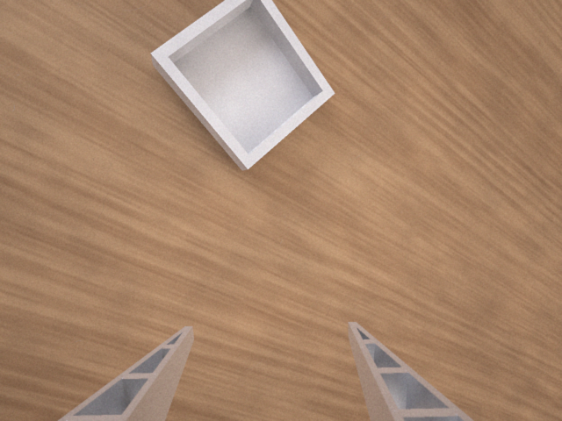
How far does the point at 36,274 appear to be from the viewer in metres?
0.20

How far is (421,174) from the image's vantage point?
11.76 inches

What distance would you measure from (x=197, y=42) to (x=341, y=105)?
0.13m

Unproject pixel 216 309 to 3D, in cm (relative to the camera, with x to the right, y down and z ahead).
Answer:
(-5.1, 7.9, 24.1)

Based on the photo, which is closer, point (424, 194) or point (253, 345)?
point (253, 345)

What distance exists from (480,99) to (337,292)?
0.822 feet

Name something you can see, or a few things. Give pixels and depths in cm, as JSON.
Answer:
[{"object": "tray", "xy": [243, 76], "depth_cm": 23.2}]

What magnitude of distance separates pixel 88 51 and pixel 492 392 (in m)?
0.52

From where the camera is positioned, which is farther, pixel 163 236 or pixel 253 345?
pixel 253 345

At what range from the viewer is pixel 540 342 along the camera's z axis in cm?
37.8

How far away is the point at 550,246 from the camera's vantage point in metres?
0.37

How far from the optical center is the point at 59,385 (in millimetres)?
209

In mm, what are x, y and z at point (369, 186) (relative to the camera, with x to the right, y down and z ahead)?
(82, -22, 280)

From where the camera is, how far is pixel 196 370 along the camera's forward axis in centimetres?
24.0

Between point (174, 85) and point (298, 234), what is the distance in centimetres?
14.8

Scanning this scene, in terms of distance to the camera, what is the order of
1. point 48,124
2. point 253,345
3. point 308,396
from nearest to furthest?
1. point 48,124
2. point 253,345
3. point 308,396

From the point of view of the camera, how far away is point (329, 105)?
261 millimetres

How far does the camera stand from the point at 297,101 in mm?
248
